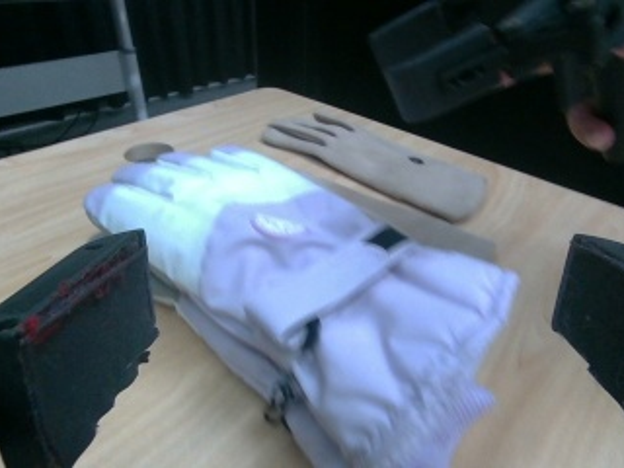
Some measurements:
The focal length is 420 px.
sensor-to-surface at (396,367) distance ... 0.155 metres
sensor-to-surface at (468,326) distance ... 0.161 metres
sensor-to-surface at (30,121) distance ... 1.919 metres
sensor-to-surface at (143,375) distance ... 0.226 metres
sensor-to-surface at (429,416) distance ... 0.148 metres
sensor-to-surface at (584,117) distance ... 0.200 metres
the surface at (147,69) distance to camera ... 1.842 metres
